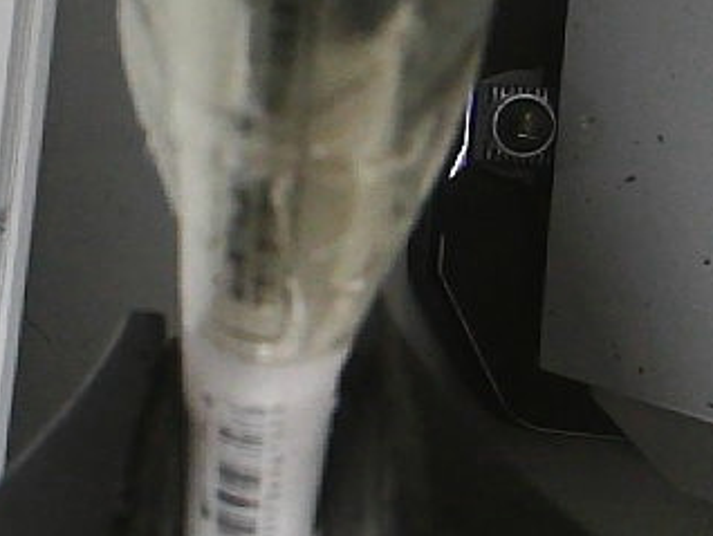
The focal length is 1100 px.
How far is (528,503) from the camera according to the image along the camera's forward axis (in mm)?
87

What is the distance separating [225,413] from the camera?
0.100 m

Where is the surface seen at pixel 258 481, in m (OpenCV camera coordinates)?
(-0.009, 0.020, 0.106)

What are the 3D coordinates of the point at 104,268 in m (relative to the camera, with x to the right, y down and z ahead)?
(-0.249, 0.001, 1.076)

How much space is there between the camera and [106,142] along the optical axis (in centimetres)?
105.5

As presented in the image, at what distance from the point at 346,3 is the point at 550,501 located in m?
0.043

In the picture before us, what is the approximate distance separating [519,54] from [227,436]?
2.738 feet

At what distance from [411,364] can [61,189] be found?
1.004 m

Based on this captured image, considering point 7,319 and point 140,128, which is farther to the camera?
point 140,128

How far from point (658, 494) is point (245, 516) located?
102.3 centimetres

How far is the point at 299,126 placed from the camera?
0.073 meters

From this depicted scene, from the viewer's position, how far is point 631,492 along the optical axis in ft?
3.537

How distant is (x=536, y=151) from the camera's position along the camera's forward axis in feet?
2.879

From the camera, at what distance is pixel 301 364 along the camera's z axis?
0.313 feet

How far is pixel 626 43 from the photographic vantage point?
29.98 inches

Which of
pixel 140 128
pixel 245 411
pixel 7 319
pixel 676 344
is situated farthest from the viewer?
pixel 140 128

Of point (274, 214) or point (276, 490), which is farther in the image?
point (276, 490)

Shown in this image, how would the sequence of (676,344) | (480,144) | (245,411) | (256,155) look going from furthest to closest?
(480,144) → (676,344) → (245,411) → (256,155)

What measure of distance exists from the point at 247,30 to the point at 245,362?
0.118 feet

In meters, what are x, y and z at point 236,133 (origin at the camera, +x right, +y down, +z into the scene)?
(-0.008, -0.009, 0.074)

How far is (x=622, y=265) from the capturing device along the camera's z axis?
763 millimetres
